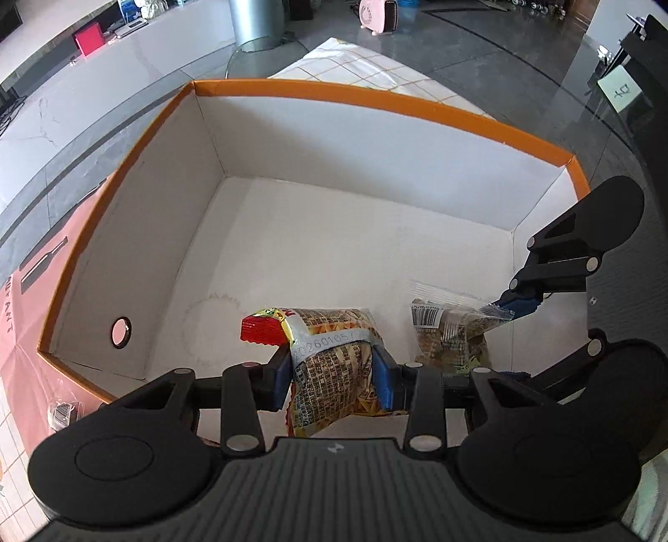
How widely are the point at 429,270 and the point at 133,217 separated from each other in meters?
0.219

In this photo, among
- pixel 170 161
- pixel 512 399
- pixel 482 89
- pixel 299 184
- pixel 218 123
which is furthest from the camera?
pixel 482 89

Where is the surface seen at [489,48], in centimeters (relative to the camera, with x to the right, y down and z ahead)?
(87.6, -130.8, 122.6)

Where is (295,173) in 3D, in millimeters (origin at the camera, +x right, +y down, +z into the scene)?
(-35, -94, 263)

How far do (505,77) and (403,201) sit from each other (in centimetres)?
144.1

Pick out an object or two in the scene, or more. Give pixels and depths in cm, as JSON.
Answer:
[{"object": "red-and-yellow snack bag", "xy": [332, 367], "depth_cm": 13.3}]

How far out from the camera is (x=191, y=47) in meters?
1.043

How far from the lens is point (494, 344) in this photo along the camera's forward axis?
0.217 m

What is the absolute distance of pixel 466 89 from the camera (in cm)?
100.9

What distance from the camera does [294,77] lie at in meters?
0.349

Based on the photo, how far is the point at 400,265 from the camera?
0.784 ft

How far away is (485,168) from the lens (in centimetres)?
21.4

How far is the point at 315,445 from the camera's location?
0.199 ft

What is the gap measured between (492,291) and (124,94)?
1582 mm

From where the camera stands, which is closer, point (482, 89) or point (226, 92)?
point (226, 92)

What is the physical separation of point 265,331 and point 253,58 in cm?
142.9

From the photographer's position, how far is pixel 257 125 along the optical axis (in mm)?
223

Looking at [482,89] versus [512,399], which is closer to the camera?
[512,399]
